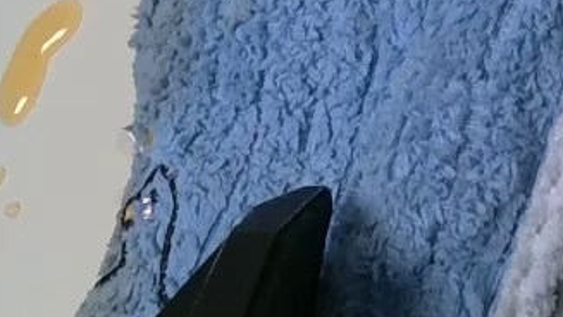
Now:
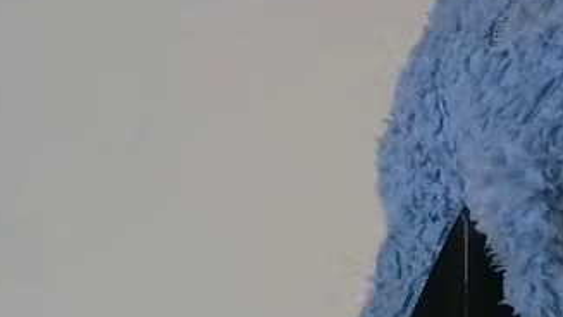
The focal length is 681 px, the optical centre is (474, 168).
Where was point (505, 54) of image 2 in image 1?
moved
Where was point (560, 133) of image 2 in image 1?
moved
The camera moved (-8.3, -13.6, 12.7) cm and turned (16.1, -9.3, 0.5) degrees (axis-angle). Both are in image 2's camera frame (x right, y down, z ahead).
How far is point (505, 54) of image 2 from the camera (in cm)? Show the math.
Same point in image 1: it moved, so can't triangulate
Depth by eye ~ 10.6 cm
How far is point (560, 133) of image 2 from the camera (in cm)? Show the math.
Same point in image 1: it moved, so can't triangulate
Depth by eye ~ 9.6 cm
